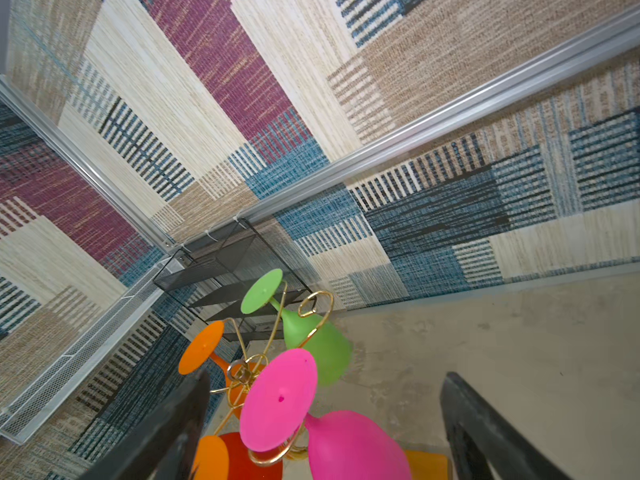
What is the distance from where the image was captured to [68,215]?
72.2cm

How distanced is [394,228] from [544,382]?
1.132ft

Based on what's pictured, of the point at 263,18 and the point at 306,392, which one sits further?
the point at 263,18

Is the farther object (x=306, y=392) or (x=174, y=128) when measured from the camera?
(x=174, y=128)

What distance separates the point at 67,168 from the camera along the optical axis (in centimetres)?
74.7

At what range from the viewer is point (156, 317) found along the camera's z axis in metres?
0.827

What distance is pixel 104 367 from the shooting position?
2.319 ft

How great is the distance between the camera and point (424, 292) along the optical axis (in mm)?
675

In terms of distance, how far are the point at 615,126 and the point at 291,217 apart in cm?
58.2

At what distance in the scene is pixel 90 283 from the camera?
72.6 centimetres

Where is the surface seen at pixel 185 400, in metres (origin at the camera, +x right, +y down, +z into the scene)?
(-0.040, 0.044, 0.081)

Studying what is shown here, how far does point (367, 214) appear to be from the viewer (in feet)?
1.958

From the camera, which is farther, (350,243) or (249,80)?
(350,243)

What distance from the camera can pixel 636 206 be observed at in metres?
0.419

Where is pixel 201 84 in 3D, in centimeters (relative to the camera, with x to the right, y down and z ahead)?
(-22.4, -27.5, 51.0)

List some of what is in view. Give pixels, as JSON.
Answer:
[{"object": "wine glass rack", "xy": [244, 374]}]

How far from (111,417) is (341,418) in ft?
2.441

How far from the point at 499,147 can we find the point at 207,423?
37.81 inches
